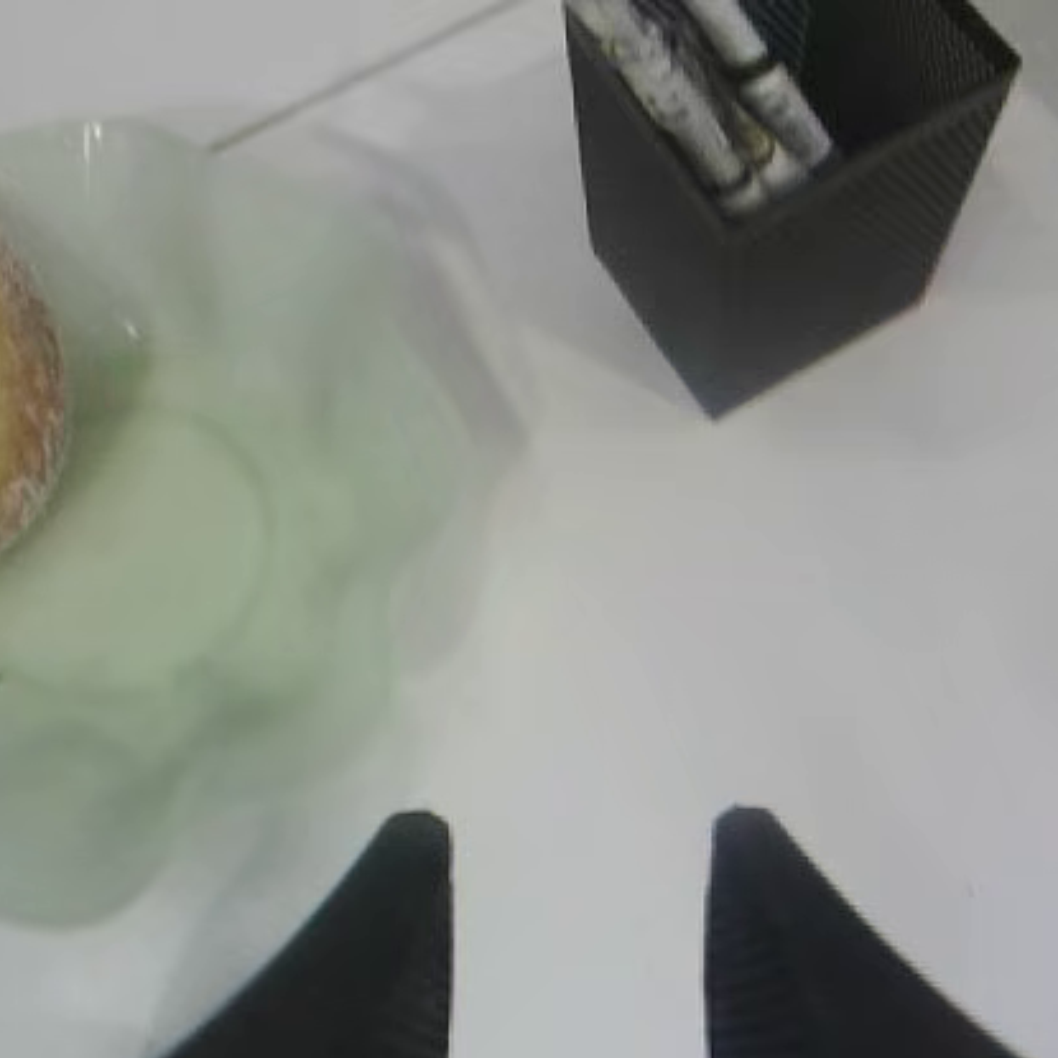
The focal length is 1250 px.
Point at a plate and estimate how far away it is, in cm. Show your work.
Location: (6, 745)
Opposite edges: (113, 123), (113, 911)
Span in pixels = 911 − 123 = 788 px
Physical span ≈ 21.2 cm
Distance from the camera = focal length × physical span / span in pixels = 1250 × 21.2 / 788 = 33.6 cm
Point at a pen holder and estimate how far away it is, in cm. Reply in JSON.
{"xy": [748, 299], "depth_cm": 29.4}
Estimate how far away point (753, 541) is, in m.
0.348
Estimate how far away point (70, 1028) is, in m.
0.331
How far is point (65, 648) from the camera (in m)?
0.357
